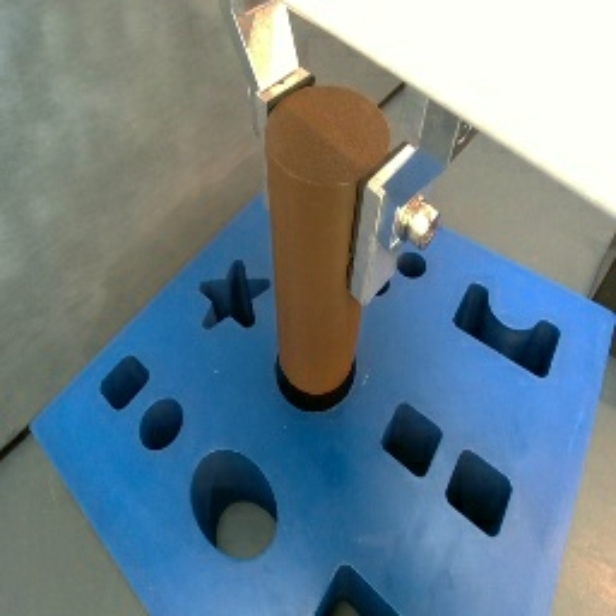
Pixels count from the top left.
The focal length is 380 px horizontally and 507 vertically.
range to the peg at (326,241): 12.5 cm
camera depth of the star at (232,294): 25.4 cm
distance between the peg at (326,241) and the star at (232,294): 14.1 cm
